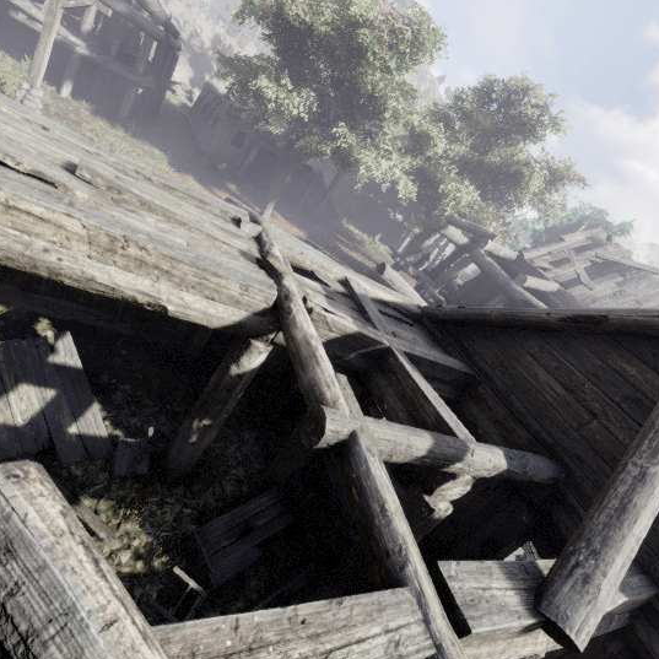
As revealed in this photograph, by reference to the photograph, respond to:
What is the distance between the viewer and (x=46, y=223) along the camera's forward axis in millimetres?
3927

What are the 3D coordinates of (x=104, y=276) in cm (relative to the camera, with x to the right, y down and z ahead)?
(-250, -59, 436)

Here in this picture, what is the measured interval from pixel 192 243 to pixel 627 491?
5.64 metres

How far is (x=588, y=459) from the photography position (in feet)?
19.9

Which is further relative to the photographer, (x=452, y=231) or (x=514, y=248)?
(x=514, y=248)

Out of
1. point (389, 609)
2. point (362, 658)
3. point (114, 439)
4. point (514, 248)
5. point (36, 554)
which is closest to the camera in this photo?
point (36, 554)

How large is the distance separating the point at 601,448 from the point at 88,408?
832 cm

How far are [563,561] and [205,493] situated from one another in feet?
19.6

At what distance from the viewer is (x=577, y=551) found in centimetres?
350

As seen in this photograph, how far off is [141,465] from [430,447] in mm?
5032

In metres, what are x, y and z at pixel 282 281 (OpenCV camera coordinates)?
(-0.69, -0.71, 5.80)

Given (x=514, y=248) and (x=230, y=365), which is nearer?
(x=230, y=365)

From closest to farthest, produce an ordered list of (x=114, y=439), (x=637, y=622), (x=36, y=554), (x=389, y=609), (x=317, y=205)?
1. (x=36, y=554)
2. (x=389, y=609)
3. (x=637, y=622)
4. (x=114, y=439)
5. (x=317, y=205)

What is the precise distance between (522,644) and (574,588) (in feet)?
2.61

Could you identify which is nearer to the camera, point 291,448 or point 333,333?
point 333,333

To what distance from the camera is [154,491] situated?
685cm

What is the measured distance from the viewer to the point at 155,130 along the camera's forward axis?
2254cm

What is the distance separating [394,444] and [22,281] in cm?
684

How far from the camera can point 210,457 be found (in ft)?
26.2

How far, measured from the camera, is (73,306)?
726 cm

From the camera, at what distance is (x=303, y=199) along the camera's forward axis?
88.5 ft

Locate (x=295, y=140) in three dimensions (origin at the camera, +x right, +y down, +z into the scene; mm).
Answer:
(-1654, -9068, 18817)

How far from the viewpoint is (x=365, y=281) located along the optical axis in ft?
27.9
